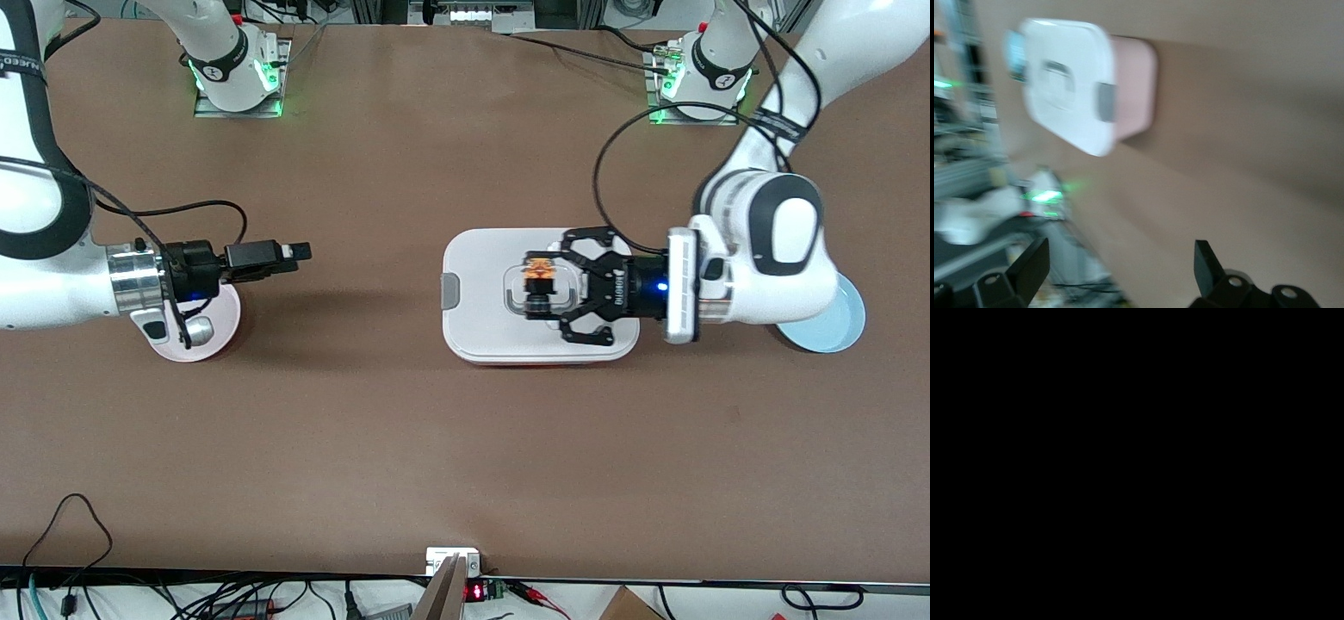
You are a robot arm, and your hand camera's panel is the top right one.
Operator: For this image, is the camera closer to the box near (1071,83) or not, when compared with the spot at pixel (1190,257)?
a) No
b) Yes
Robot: b)
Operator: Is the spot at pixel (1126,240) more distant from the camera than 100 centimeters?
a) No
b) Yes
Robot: a)
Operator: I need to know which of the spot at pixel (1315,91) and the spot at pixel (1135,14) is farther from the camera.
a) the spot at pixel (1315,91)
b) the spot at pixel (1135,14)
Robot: b)
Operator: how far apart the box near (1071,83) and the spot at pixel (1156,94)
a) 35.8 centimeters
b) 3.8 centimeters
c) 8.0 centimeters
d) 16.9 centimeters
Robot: d)
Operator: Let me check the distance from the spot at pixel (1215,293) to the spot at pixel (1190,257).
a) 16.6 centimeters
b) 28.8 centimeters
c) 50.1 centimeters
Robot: c)
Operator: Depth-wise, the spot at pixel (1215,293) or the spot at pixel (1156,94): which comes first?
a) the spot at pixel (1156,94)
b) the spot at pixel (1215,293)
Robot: b)
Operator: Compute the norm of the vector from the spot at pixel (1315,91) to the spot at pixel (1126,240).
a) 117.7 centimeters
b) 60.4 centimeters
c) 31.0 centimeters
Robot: b)
